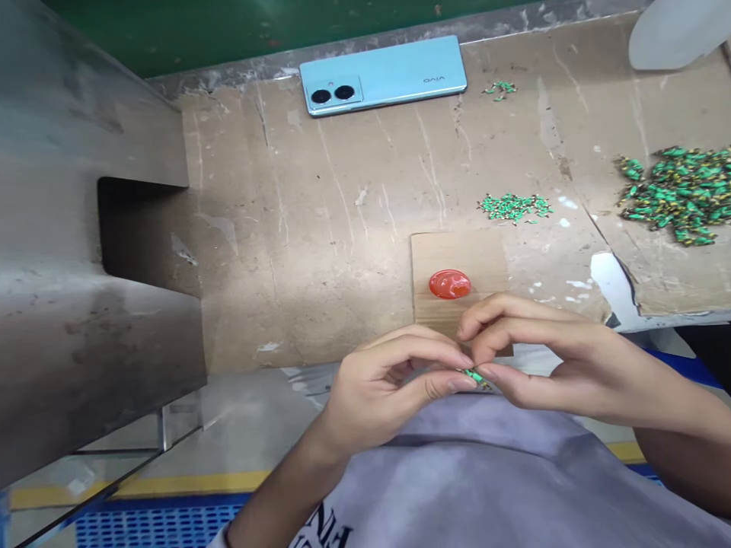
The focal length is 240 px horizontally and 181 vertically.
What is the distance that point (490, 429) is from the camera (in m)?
0.25

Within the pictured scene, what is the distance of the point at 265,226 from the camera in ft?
0.87

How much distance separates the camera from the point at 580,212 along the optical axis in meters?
0.21

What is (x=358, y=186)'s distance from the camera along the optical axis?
250mm

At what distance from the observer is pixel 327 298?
0.821ft

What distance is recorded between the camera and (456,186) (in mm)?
232

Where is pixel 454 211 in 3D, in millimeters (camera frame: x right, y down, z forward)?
(89, -83, 230)

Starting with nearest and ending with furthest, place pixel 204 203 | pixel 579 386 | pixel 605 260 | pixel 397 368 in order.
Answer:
pixel 579 386, pixel 397 368, pixel 605 260, pixel 204 203

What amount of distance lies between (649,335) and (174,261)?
57.89 inches

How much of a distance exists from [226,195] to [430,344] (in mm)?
286

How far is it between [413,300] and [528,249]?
130 mm

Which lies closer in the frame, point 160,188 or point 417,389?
point 417,389

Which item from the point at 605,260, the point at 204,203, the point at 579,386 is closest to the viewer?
the point at 579,386

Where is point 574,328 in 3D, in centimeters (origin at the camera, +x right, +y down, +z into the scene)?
(11.5, 4.0, 11.9)

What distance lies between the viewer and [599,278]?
20.4 centimetres

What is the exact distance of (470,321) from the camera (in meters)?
0.16

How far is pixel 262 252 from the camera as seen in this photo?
26.5 centimetres

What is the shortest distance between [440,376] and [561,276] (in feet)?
0.57

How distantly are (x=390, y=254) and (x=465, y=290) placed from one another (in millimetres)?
88

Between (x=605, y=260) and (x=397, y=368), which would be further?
(x=605, y=260)

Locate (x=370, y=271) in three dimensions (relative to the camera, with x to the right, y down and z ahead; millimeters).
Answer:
(6, -3, 244)

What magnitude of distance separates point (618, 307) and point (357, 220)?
0.905 ft
